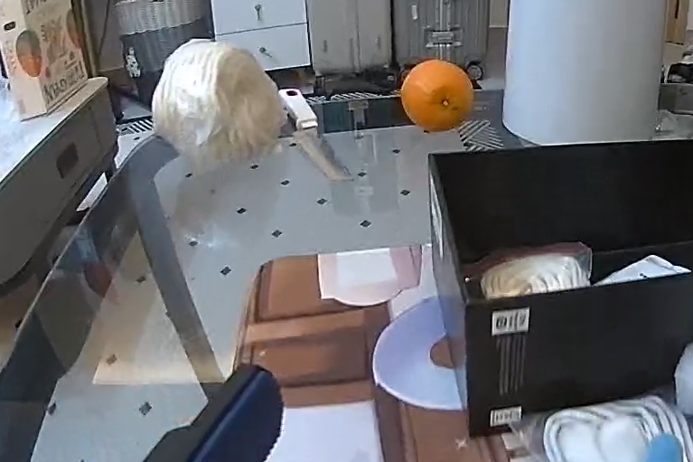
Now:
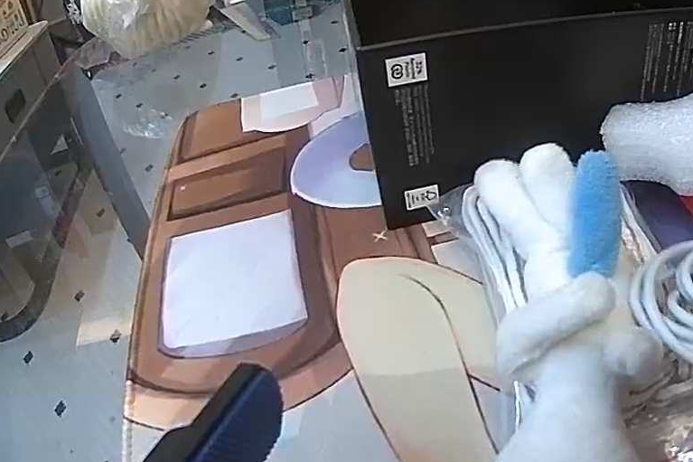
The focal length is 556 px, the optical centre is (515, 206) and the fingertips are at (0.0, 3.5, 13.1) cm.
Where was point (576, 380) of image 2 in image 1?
out of view
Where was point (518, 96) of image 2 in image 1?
[604, 339]
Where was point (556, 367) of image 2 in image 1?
out of view
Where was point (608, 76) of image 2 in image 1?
[687, 323]
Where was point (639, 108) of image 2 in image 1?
out of view
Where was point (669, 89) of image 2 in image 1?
out of view
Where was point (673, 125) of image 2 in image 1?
out of view
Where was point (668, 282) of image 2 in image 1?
out of view
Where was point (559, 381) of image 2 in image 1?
out of view
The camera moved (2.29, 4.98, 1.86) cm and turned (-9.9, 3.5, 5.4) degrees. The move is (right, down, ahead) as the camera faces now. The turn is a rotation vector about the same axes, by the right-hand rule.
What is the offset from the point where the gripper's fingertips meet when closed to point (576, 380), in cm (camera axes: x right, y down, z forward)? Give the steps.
Match in image 1: out of view, so can't triangulate
Depth by eye ~ 11.6 cm
Right of the camera ~ 1.3 cm
Down from the camera ~ 3.8 cm
Offset = (right, down, depth) - fingertips = (1.3, 3.8, 11.6) - (0.0, 3.5, 13.1) = (1.3, 0.3, -1.5) cm
Between the fingers? yes
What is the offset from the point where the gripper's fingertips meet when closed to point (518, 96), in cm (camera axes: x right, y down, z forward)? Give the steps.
Match in image 1: (604, 339)
Lens distortion: small
With the camera's turn undone = (604, 339) rotated by (9.9, -3.5, -5.4) degrees = (575, 233)
Disparity in y = 233 - 96 = 137 px
Pixels from centre = 233 - 206 = 27 px
Depth = (focal length * move down - pixels from centre * move ahead) / disparity = (556 * 4.98 - 27 * 1.86) / 137 = (2768.88 - 50.22) / 137 = 2718.66 / 137 = 19.8 cm
Right of the camera = (x - centre x) * depth / focal length = (518 - 515) * 19.8 / 556 = 0.1 cm
Down from the camera = (y - centre y) * depth / focal length = (96 - 206) * 19.8 / 556 = -3.9 cm
Offset = (right, down, depth) - fingertips = (0.1, -3.9, 19.8) - (0.0, 3.5, 13.1) = (0.1, -7.4, 6.7) cm
Between the fingers? no
